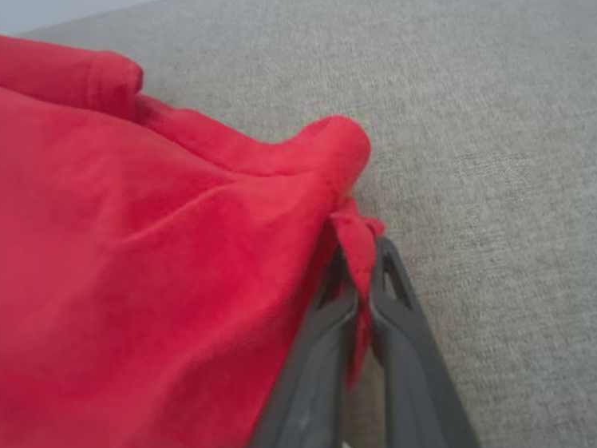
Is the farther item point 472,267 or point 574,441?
point 472,267

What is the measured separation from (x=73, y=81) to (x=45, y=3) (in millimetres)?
432

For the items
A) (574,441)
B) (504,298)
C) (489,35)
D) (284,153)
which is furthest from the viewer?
(489,35)

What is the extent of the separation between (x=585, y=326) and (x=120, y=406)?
12.2 centimetres

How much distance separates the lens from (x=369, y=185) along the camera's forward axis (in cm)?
13.9

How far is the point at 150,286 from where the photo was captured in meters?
0.106

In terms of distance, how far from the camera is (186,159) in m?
0.125

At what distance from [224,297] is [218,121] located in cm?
10.0

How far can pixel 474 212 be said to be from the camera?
0.397 feet

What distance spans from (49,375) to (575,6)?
0.264m

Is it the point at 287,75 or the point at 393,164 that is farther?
the point at 287,75

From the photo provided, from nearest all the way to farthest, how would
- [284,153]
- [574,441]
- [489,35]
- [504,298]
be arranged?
1. [574,441]
2. [504,298]
3. [284,153]
4. [489,35]

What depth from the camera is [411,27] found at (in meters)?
0.196

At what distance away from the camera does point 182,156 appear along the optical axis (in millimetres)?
126

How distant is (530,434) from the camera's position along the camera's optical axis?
0.276 feet

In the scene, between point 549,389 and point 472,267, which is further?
point 472,267

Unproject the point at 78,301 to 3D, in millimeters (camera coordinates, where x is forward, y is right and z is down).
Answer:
(111, -55, 20)

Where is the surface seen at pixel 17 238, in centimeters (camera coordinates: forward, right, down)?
(13.2, -8.2, 0.4)

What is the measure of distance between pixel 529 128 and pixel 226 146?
0.116 metres

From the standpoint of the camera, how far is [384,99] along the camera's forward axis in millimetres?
165

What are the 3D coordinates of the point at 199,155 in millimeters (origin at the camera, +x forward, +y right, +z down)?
(157, -36, -26)

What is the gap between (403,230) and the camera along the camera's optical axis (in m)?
0.124

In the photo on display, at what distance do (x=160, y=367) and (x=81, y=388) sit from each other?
0.074 feet
